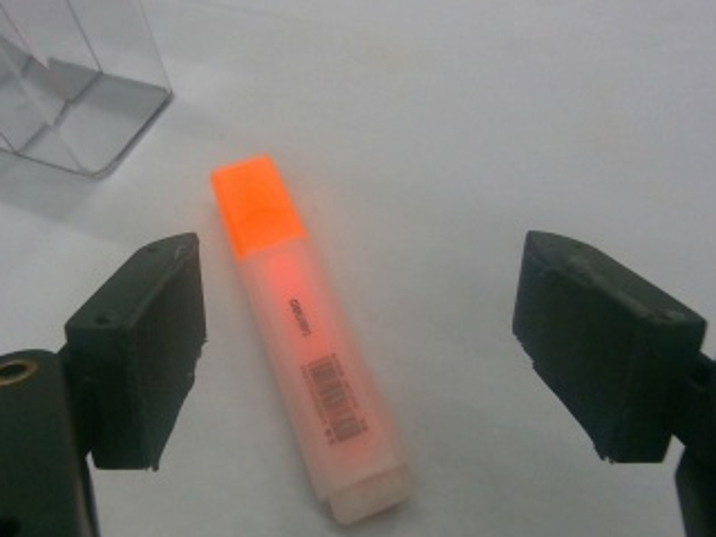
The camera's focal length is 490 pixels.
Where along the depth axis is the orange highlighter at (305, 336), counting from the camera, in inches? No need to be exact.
The camera is 5in from the orange highlighter at (305, 336).

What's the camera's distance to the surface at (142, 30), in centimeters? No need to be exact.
Looks like 19cm.

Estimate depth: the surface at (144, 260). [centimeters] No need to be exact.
About 9cm from the camera.

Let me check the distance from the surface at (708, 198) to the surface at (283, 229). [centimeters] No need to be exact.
It's about 16cm.

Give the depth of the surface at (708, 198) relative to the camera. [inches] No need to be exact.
About 7in from the camera.

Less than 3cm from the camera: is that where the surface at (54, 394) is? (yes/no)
no

